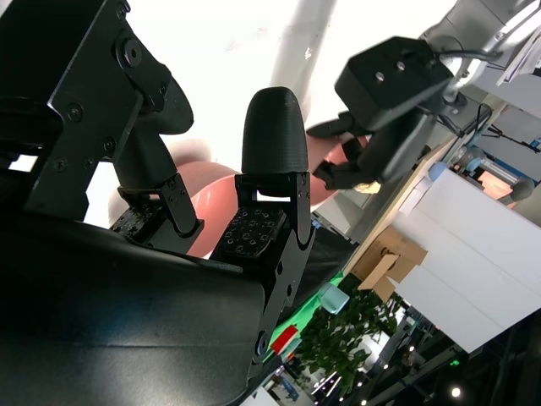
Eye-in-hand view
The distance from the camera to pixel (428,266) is 7.5 ft.
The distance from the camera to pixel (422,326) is 13.1 ft.
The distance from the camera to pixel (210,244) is 1.3 ft.
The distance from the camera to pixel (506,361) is 11.2 ft.
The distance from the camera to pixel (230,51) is 1.0 ft.
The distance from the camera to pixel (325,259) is 3.8 ft.
